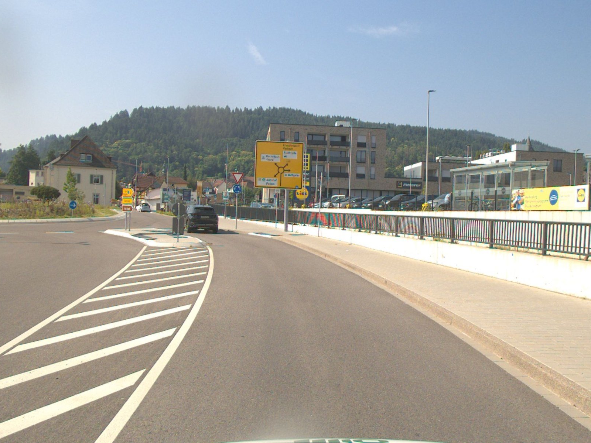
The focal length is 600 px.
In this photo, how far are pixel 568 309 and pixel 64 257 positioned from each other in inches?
657

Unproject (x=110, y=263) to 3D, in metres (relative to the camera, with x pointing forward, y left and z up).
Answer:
(17.79, 5.47, -1.19)

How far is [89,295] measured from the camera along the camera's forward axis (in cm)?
1117

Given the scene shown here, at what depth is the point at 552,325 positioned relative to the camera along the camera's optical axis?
7928 mm

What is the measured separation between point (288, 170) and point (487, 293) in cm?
2787

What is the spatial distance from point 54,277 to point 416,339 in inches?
387

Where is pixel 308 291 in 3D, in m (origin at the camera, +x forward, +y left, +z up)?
(12.27, -0.28, -1.37)

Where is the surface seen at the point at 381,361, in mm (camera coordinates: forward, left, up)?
(6420, -921, -1442)

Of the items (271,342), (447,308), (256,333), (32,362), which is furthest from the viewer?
(447,308)

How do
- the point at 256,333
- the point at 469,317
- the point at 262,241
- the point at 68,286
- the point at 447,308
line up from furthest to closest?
the point at 262,241, the point at 68,286, the point at 447,308, the point at 469,317, the point at 256,333

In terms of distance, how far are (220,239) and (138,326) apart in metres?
22.2

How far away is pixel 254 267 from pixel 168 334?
9.51m

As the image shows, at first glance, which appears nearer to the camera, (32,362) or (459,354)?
(32,362)

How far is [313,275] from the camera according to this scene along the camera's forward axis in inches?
599

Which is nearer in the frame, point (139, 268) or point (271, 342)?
point (271, 342)

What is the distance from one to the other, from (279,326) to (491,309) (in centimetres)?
343

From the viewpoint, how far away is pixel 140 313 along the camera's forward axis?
30.2 feet

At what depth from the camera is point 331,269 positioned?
1704 cm

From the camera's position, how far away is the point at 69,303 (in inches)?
400

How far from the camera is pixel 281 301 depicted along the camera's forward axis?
35.4ft

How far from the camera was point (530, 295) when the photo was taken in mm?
11012

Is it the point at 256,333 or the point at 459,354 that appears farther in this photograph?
the point at 256,333

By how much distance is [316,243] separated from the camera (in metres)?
26.0
